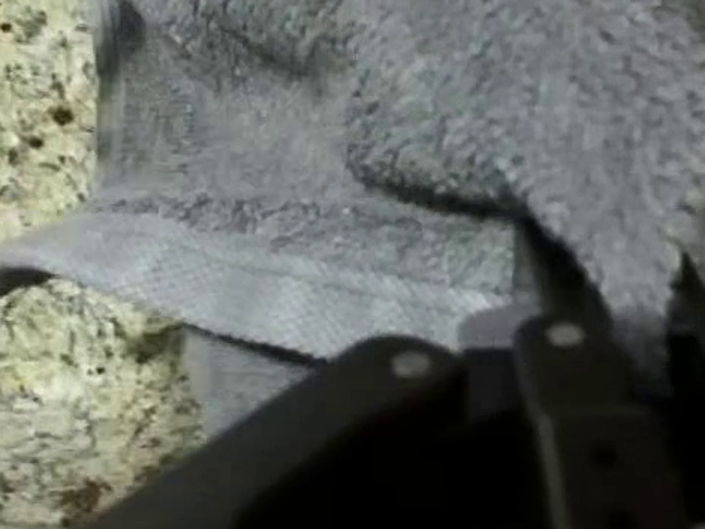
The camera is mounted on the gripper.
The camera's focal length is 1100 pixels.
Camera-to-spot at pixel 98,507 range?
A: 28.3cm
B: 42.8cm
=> B
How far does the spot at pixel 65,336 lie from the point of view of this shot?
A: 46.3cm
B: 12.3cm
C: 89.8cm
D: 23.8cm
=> A
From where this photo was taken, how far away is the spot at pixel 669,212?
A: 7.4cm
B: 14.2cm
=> B
